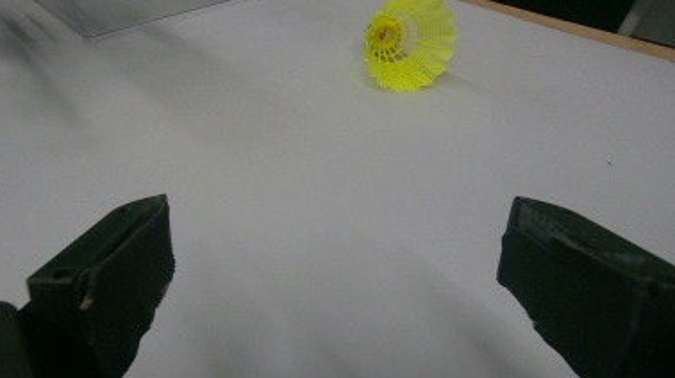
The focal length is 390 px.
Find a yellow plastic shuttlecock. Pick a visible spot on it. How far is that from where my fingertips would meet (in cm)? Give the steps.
Where the fingertips would meet: at (326, 216), depth ~ 11.2 cm
Yellow plastic shuttlecock: at (411, 34), depth ~ 26.1 cm
Forward = object depth - fingertip depth = 26.1 - 11.2 = 14.9 cm
Right of the fingertips ~ 6.9 cm
Down from the fingertips ~ -11.4 cm
Distance = sqrt(forward**2 + right**2 + down**2) = sqrt(14.9**2 + 6.9**2 + (-11.4)**2) = 20.0 cm
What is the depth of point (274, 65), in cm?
30.2
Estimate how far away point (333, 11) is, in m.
0.385
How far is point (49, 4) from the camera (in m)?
0.382
